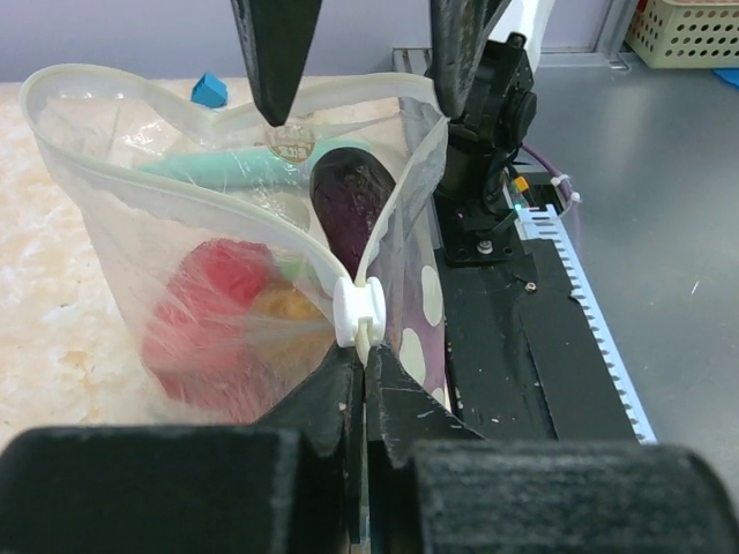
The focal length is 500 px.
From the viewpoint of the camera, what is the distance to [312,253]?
0.121 m

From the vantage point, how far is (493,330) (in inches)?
15.42

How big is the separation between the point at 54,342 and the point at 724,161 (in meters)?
0.673

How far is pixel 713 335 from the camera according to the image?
391 mm

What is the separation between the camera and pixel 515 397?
35.4 cm

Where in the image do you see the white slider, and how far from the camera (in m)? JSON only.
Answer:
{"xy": [358, 311], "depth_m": 0.119}

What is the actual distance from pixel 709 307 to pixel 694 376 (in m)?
0.076

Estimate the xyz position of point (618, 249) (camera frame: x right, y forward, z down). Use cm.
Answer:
(22.5, 45.2, -2.4)

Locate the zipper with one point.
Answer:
(213, 199)

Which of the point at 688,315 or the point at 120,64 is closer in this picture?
the point at 688,315

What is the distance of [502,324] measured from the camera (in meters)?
0.394

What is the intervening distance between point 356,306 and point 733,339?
0.395m

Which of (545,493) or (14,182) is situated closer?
(545,493)

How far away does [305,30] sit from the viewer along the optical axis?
155mm

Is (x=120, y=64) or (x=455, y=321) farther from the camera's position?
(x=120, y=64)

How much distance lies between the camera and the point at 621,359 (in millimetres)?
374

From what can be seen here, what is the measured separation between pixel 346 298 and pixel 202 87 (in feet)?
1.832

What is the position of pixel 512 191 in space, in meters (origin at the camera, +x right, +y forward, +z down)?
(0.143, 0.504, -0.087)

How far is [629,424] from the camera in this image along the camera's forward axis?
338 mm
